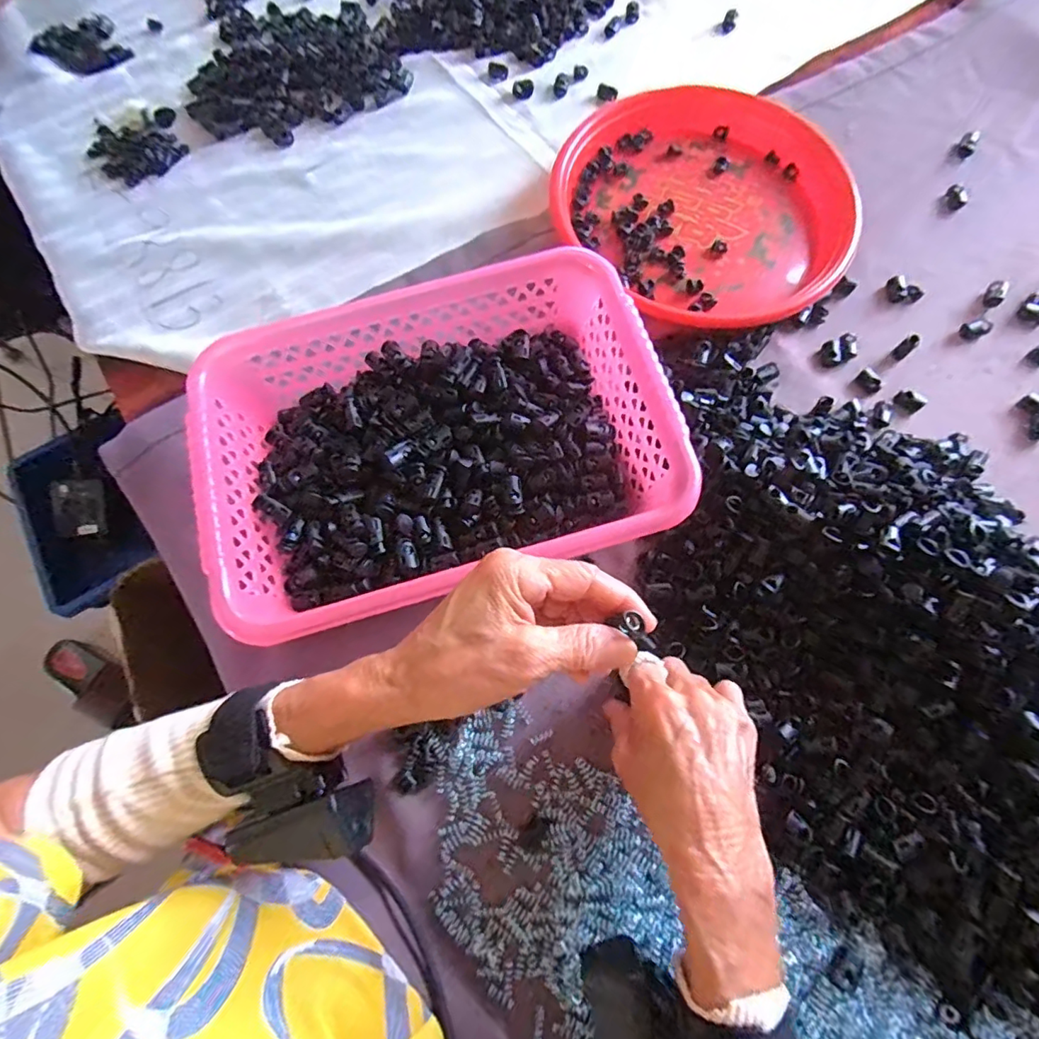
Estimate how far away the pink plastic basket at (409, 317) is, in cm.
38.1
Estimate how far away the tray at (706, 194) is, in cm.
46.8
